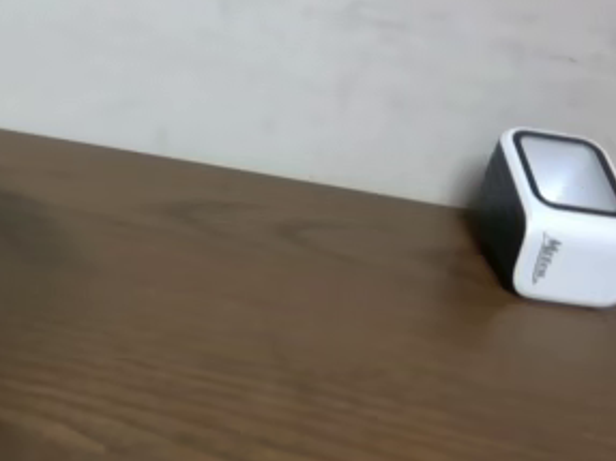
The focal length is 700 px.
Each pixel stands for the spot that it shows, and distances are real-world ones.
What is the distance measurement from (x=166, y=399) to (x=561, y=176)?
1.098 ft

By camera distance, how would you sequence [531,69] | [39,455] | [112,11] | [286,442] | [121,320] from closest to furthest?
[39,455] < [286,442] < [121,320] < [112,11] < [531,69]

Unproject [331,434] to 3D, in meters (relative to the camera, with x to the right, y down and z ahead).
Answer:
(0.010, 0.101, 0.348)

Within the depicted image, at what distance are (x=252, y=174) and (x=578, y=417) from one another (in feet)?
1.024

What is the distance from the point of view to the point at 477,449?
1.209 ft

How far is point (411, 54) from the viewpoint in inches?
22.61

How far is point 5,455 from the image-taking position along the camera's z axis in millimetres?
281

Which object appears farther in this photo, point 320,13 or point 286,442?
point 320,13

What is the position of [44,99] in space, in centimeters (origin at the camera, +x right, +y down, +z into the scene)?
(-22.2, -11.1, 56.4)

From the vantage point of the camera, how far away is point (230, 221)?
51.8cm

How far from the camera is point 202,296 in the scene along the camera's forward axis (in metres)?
0.425

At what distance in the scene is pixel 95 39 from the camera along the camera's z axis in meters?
0.546

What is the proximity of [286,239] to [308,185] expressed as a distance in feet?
0.332

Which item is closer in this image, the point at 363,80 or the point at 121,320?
the point at 121,320

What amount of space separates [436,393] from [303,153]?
10.50 inches

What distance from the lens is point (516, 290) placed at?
519 mm

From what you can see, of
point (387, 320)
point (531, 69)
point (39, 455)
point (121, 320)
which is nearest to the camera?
point (39, 455)

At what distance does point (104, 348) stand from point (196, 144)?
27.0 centimetres

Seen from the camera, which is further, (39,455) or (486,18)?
(486,18)

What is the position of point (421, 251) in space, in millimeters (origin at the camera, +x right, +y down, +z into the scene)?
(81, 17, 547)

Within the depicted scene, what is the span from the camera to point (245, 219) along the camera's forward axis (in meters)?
0.524

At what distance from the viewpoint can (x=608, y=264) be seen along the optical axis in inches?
20.12

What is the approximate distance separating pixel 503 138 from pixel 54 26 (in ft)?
1.174
